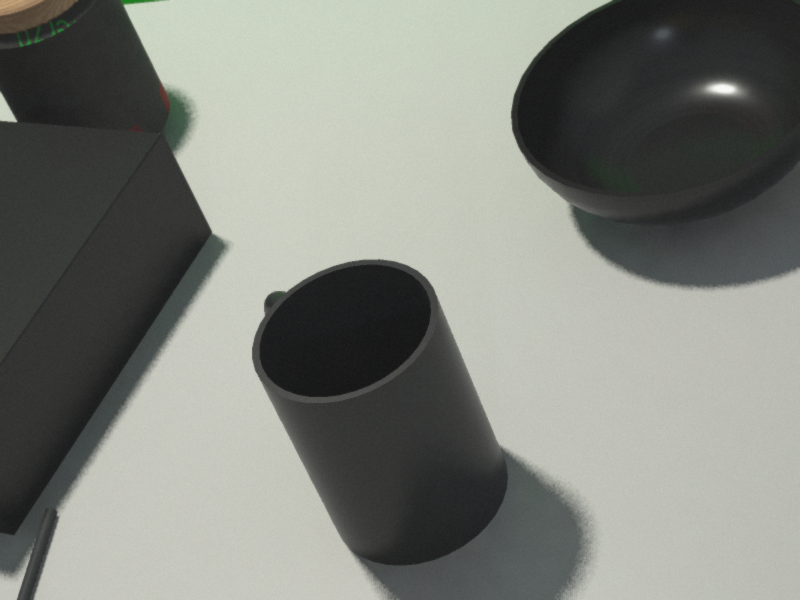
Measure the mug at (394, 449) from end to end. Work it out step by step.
Real size ~ 12.5 cm
Edges: (320, 271), (439, 557)
Apparent size = sqrt((439 - 320)**2 + (557 - 271)**2) = 310 px
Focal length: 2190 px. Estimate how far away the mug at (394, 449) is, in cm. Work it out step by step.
Distance = focal length * real size / apparent size = 2190 * 12.5 / 310 = 88.3 cm
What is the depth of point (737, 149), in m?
0.996
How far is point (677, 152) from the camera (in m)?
1.007
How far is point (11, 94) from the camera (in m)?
1.105
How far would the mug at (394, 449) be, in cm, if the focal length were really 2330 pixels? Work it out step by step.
Distance = focal length * real size / apparent size = 2330 * 12.5 / 310 = 94.0 cm
